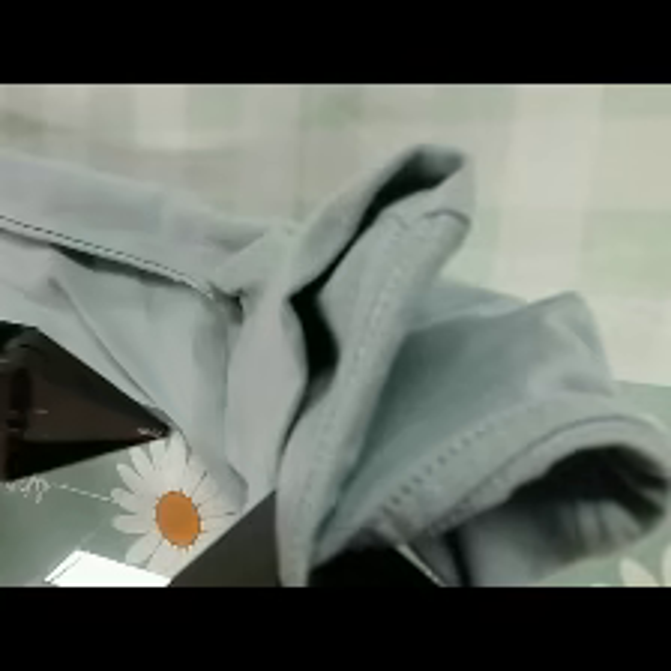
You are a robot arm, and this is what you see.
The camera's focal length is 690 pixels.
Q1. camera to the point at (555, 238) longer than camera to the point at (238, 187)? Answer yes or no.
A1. No.

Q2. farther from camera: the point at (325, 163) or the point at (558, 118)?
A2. The point at (325, 163).

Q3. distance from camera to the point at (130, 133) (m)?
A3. 0.441 metres.

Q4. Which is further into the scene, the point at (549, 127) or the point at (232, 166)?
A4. The point at (232, 166).

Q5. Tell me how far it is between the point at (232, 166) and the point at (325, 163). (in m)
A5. 0.061 metres.

